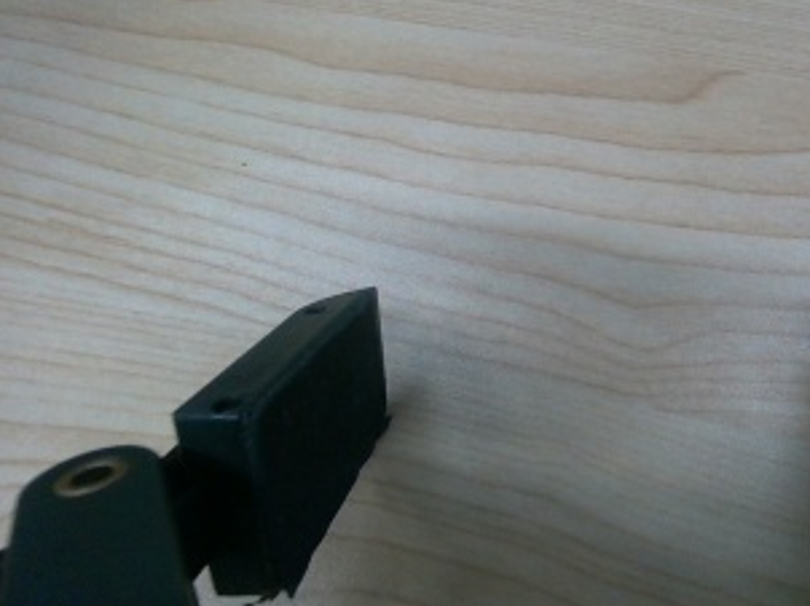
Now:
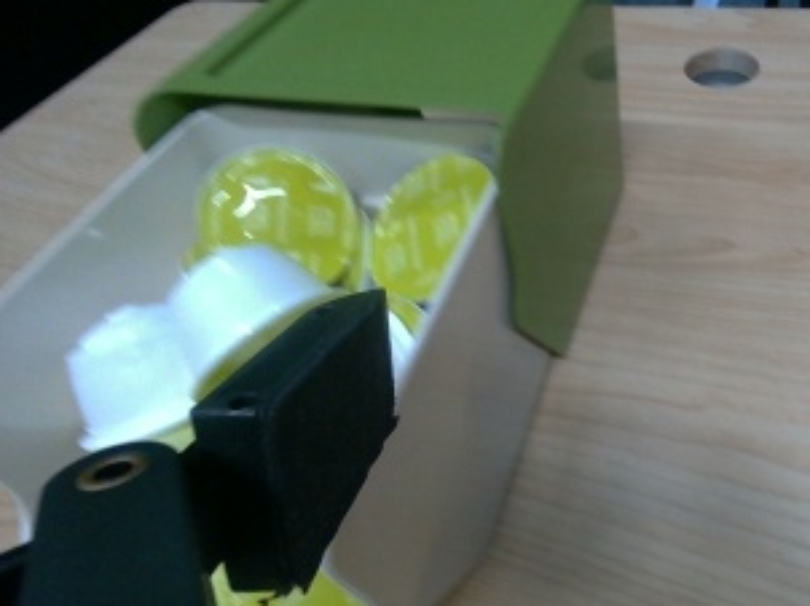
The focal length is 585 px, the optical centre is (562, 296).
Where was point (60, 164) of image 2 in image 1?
out of view
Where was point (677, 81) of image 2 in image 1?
out of view
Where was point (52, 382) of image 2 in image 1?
out of view
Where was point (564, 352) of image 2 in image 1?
out of view
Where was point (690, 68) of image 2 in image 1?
out of view
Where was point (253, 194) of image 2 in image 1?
out of view
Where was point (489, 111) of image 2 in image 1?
out of view
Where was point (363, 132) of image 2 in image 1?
out of view
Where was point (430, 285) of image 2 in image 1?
out of view
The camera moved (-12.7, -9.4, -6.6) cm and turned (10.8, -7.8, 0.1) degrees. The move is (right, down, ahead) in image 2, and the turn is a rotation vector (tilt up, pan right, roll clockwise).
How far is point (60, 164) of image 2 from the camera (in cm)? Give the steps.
Same point in image 1: out of view, so can't triangulate
Depth: about 42.8 cm
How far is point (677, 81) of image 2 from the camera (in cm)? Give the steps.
Same point in image 1: out of view, so can't triangulate
Depth: about 39.3 cm
